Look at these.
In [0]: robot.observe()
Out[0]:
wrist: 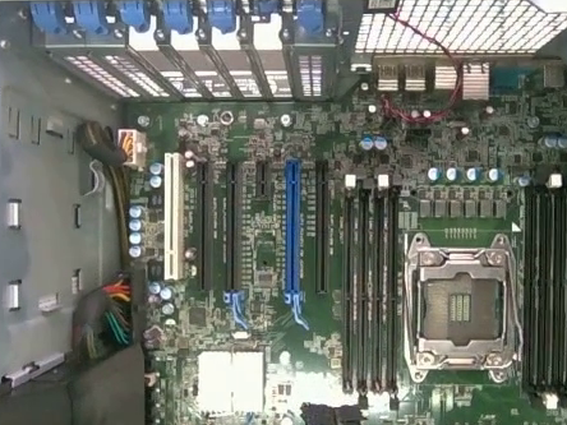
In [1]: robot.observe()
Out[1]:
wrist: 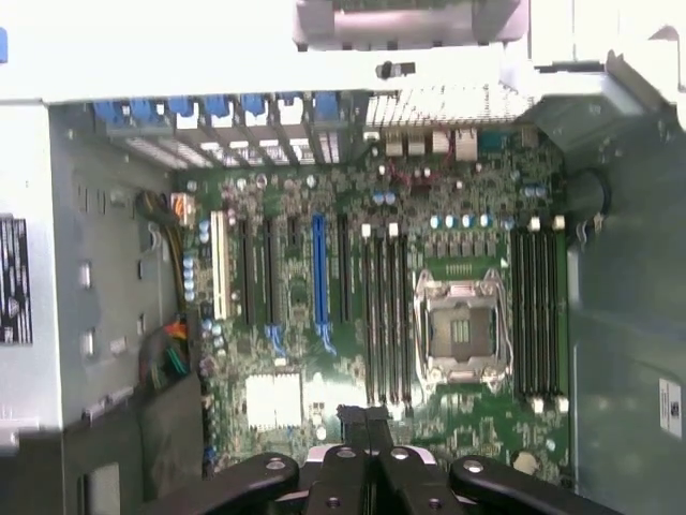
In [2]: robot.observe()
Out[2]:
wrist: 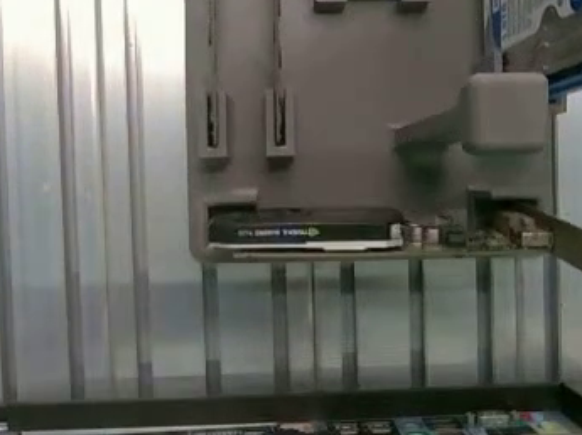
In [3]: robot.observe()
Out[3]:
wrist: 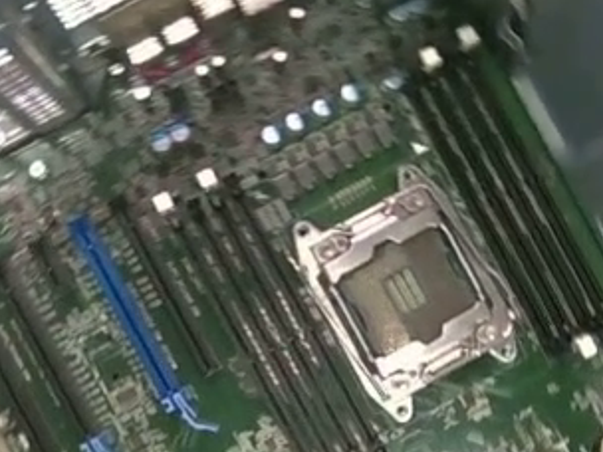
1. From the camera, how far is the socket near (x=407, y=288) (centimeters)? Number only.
36.1
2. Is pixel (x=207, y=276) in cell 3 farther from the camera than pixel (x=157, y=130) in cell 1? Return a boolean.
True
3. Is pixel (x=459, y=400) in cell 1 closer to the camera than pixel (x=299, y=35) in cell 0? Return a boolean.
False
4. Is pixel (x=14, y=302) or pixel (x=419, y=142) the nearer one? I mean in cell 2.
pixel (x=419, y=142)
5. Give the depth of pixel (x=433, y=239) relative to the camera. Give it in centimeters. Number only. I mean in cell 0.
34.3
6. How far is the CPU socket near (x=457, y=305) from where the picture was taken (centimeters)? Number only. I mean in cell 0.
33.9
